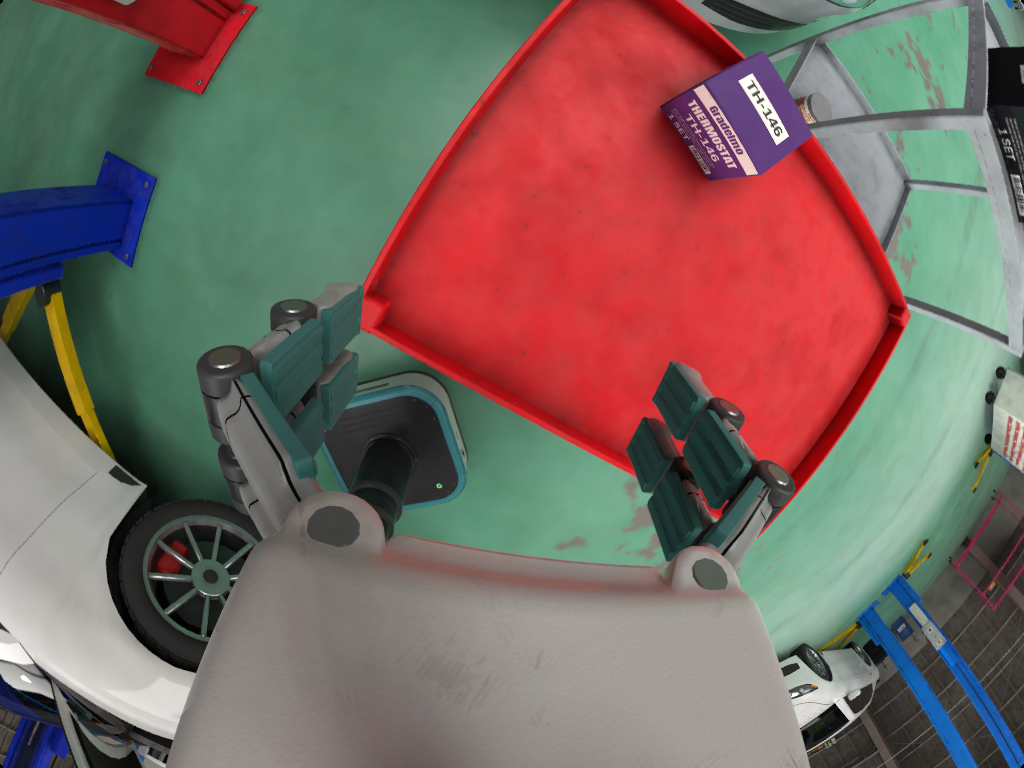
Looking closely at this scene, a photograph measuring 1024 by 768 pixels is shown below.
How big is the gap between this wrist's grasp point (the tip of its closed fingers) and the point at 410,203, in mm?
192

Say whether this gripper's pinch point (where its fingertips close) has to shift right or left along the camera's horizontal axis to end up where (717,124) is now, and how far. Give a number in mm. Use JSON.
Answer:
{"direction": "right", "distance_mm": 161}

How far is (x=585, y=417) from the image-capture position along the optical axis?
0.38m

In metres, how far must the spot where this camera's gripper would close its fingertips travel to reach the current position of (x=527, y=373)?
0.21

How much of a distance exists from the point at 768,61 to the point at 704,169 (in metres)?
0.12

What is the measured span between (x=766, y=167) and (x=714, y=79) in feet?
0.26

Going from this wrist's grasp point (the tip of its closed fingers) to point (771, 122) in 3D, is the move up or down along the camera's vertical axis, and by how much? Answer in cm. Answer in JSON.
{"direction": "up", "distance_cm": 20.4}

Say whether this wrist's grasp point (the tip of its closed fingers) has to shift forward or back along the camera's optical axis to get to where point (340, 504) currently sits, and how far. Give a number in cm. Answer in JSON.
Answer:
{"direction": "back", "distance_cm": 9.7}

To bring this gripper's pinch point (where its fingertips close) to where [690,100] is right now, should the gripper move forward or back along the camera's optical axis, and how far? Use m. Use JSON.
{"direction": "forward", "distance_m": 0.075}

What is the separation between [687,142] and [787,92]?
109 millimetres

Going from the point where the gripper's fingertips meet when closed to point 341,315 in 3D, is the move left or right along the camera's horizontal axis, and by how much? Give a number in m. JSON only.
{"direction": "left", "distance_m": 0.053}

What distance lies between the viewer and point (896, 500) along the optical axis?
211.7cm

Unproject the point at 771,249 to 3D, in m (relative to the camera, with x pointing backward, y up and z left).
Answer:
(-0.325, 0.142, -0.274)

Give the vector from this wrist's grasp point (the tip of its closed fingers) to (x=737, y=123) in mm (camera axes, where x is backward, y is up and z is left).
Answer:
(-57, 192, -170)

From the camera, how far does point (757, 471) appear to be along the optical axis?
90mm

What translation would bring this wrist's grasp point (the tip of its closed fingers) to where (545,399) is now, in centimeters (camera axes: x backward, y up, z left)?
(-22.0, -1.8, -3.3)

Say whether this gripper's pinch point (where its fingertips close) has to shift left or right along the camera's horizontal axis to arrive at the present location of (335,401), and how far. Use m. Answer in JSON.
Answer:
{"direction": "left", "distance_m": 0.062}

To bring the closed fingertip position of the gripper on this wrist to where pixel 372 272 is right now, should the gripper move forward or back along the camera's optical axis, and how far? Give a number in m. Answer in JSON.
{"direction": "forward", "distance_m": 0.132}

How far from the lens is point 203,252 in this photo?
1.05m

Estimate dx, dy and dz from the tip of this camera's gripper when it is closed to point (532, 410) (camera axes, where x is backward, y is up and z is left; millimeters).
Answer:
(-204, -27, -20)
